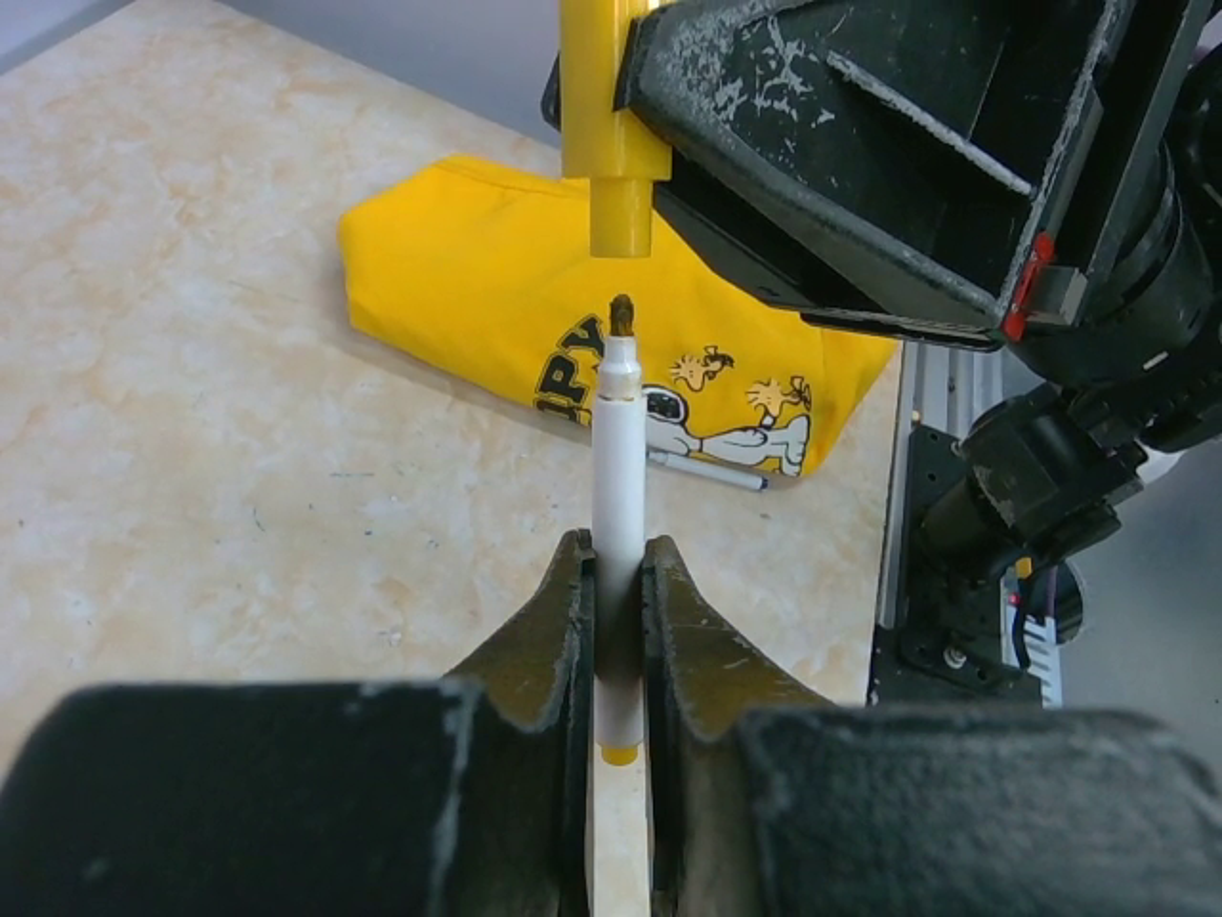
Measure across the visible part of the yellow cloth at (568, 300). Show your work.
True span ≈ 35.1 cm
Edges: (359, 204), (841, 427)
Apparent span = √((841 − 359)² + (427 − 204)²) = 531 px
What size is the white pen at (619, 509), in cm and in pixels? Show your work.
True span ≈ 8.2 cm
Edges: (619, 297), (619, 765)
Apparent span = 765 − 297 = 468 px
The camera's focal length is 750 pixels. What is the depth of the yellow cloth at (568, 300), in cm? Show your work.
Distance = focal length × true span / apparent span = 750 × 35.1 / 531 = 49.6 cm
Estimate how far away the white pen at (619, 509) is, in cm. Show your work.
Distance = focal length × true span / apparent span = 750 × 8.2 / 468 = 13.1 cm
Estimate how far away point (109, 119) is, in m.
0.531
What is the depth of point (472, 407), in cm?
47.9
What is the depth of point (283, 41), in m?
0.632
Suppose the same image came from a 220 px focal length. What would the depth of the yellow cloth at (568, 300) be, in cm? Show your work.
Distance = focal length × true span / apparent span = 220 × 35.1 / 531 = 14.5 cm
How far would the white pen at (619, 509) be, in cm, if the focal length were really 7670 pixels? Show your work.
Distance = focal length × true span / apparent span = 7670 × 8.2 / 468 = 134.4 cm
